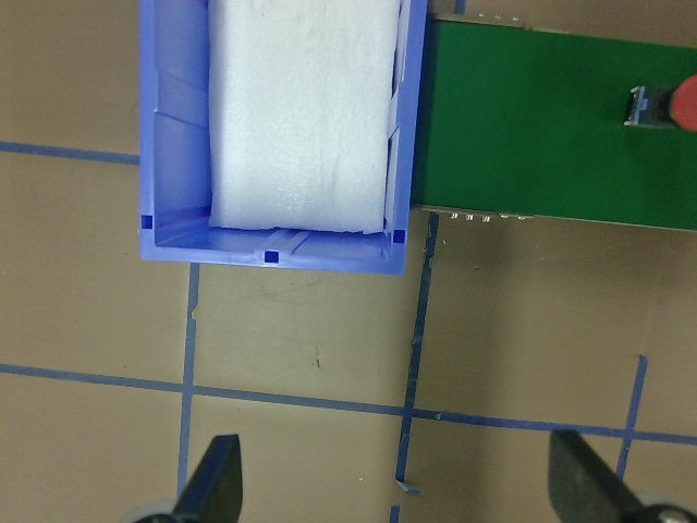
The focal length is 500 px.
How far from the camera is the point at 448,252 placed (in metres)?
0.52

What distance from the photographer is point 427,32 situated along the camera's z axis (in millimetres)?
416

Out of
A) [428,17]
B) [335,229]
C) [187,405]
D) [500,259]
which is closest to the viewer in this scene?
[428,17]

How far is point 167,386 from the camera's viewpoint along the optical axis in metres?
0.55

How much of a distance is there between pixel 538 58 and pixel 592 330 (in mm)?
283

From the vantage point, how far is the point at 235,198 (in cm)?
47.8

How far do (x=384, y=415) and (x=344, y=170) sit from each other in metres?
0.27

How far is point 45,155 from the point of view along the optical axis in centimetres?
51.2

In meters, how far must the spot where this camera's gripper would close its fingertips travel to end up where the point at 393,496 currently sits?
0.46

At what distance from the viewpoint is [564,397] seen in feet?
1.78

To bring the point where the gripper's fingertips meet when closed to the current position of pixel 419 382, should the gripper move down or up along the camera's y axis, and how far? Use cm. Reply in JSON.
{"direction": "down", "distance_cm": 7.1}

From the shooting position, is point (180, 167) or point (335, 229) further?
point (335, 229)

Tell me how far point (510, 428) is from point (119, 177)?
490mm

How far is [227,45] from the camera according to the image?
1.494 ft

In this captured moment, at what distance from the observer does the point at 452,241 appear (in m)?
0.52

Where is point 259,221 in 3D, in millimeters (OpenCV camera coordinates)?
(-88, -40, 482)

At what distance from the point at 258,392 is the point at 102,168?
11.18 inches

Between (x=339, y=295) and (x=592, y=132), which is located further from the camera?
(x=339, y=295)

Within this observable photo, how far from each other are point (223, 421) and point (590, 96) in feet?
1.58

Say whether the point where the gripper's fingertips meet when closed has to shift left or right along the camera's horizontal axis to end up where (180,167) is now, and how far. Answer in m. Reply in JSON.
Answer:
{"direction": "left", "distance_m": 0.154}

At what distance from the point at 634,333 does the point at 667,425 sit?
11.3 centimetres

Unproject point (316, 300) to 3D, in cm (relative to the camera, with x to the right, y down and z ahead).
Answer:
(-3.7, 3.9, 53.1)

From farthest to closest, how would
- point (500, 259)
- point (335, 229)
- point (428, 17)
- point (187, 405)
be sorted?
point (187, 405)
point (500, 259)
point (335, 229)
point (428, 17)

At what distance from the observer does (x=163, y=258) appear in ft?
1.25

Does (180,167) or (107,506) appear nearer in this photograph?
(180,167)

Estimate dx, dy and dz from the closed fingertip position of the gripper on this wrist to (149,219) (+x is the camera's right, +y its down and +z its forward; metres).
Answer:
(-0.164, -0.090, 0.219)

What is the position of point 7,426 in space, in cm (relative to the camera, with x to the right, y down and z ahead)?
(-38.7, 18.3, 56.4)
